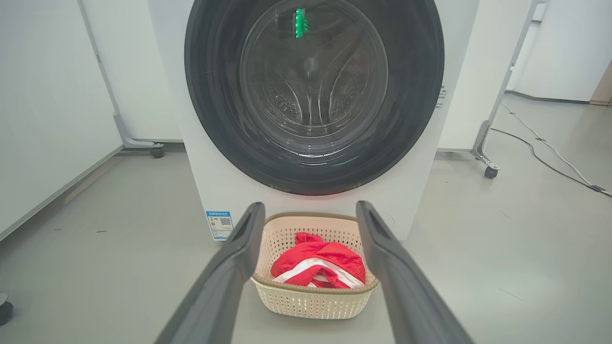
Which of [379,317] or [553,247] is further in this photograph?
[553,247]

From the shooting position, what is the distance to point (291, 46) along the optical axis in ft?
1.426

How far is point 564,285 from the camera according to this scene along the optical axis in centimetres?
55.6

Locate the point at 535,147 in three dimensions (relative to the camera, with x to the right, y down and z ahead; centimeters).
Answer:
(135.3, -11.7, 134.7)

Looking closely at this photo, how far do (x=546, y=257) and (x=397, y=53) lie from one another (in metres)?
0.733

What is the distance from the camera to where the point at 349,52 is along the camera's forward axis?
42.7 cm

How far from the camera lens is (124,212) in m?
0.791

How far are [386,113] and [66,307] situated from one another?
0.813 metres

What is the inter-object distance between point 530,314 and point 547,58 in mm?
3117

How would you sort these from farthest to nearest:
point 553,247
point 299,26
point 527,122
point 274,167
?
point 527,122 → point 553,247 → point 274,167 → point 299,26

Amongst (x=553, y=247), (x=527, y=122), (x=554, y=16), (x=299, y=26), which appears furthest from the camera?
(x=554, y=16)

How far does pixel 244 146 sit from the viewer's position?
49.4 cm

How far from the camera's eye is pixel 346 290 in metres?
0.401

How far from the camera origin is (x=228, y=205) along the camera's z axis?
1.940ft

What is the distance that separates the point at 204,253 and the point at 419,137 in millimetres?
614

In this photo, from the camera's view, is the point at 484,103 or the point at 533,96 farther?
the point at 533,96

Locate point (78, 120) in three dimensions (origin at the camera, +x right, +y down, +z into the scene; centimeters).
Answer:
(-85.3, -17.7, 85.1)

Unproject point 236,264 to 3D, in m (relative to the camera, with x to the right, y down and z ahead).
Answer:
(-0.023, 0.033, 0.079)

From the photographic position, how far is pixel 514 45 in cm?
86.5

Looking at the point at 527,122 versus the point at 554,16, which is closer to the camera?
the point at 527,122

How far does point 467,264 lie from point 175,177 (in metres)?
1.063

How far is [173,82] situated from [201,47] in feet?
0.334

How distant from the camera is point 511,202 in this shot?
865mm
